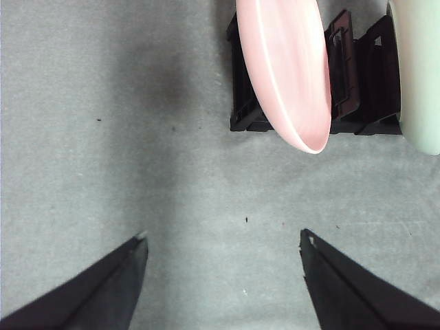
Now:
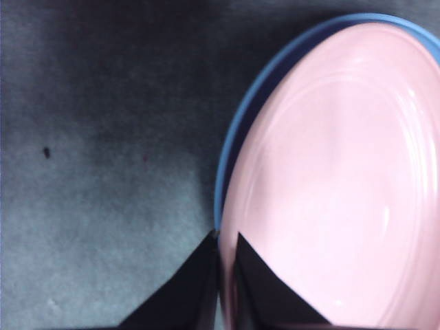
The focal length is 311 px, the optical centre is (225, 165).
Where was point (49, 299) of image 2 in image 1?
[244, 289]
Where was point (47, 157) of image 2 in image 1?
[246, 221]
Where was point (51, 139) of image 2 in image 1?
[248, 214]
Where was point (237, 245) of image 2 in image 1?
on the gripper
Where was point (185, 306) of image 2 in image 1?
on the gripper
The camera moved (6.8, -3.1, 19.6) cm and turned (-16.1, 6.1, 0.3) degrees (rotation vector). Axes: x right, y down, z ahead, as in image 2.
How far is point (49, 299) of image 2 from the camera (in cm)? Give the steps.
Same point in image 1: (244, 289)
Lens distortion: small
With the camera's turn undone = (244, 289) rotated by (16.1, -6.1, -0.3) degrees = (211, 196)
Disparity in x = 211 − 49 = 162 px
Pixels from centre = 211 − 225 = -14 px
Depth = (focal length × move right − pixels from centre × move ahead) ÷ disparity = (311 × 6.8 − (-14) × 19.6) ÷ 162 = (2114.8 − (-274.4)) ÷ 162 = 2389.2 ÷ 162 = 14.7 cm
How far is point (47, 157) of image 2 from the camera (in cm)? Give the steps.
Same point in image 1: (246, 221)
Lens distortion: small
With the camera's turn undone = (246, 221) rotated by (16.1, -6.1, -0.3) degrees = (213, 133)
Disparity in x = 213 − 47 = 166 px
Pixels from centre = 213 − 225 = -12 px
Depth = (focal length × move right − pixels from centre × move ahead) ÷ disparity = (311 × 6.8 − (-12) × 19.6) ÷ 166 = (2114.8 − (-235.2)) ÷ 166 = 2350 ÷ 166 = 14.2 cm
